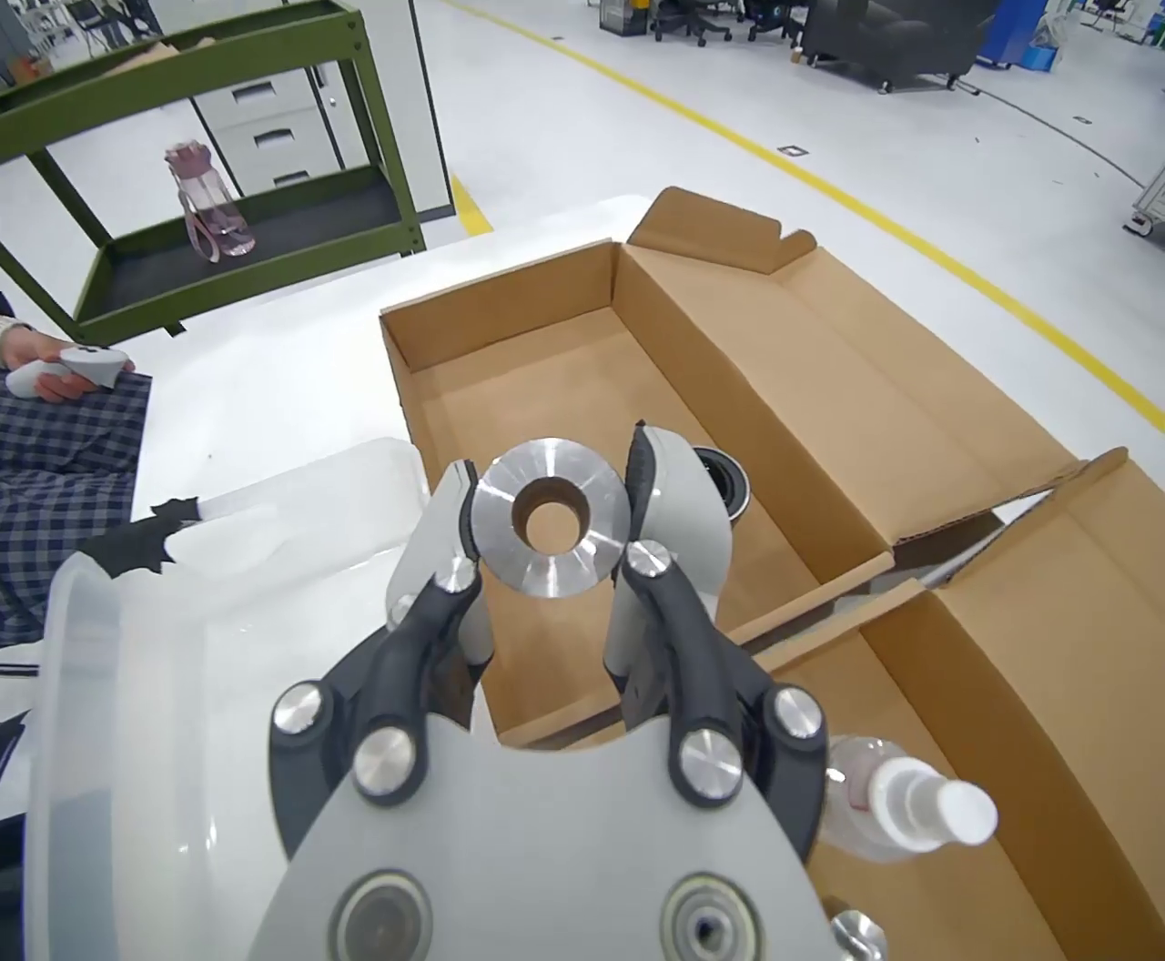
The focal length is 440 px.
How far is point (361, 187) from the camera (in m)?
1.023
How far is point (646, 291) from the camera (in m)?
0.361
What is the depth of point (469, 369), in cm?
39.6
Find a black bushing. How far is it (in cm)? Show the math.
Position in the image: (733, 477)
Edge pixels: (713, 448), (745, 512)
Size in pixels = √((745 − 713)² + (512 − 448)²) = 72 px
True size ≈ 4.1 cm
Distance from the camera = focal length × true size / size in pixels = 440 × 4.1 / 72 = 25.1 cm
